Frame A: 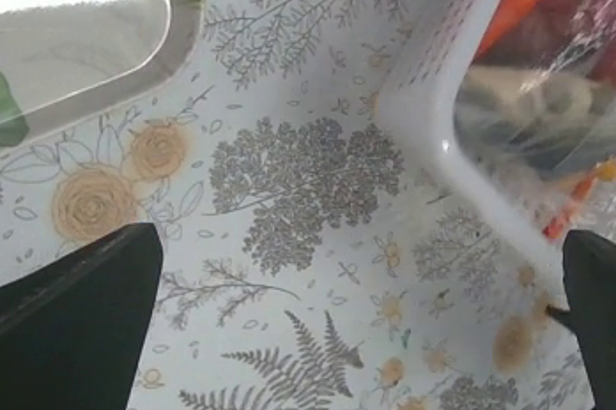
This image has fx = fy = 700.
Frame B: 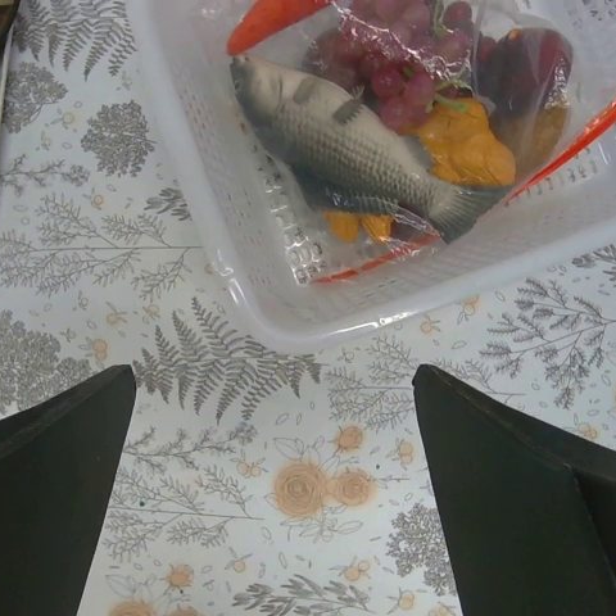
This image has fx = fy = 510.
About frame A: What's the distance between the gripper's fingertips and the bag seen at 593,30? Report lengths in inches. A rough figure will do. 12 inches.
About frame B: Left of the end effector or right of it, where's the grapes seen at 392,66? Right.
